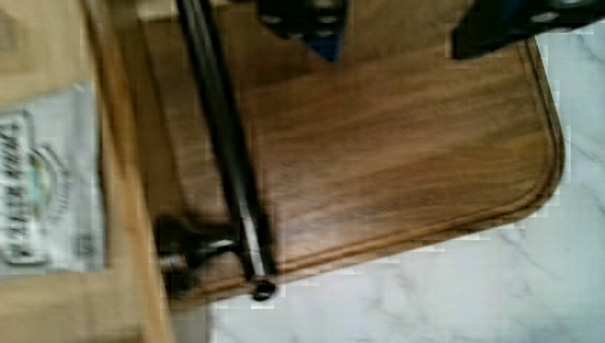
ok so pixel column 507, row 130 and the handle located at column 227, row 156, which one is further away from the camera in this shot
pixel column 507, row 130

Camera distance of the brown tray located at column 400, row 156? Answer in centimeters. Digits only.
34.0

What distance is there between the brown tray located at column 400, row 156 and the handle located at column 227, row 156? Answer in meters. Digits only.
0.141

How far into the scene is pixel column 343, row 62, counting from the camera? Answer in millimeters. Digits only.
346

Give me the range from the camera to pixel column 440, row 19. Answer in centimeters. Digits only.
35.2

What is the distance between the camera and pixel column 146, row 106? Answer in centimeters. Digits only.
29.3

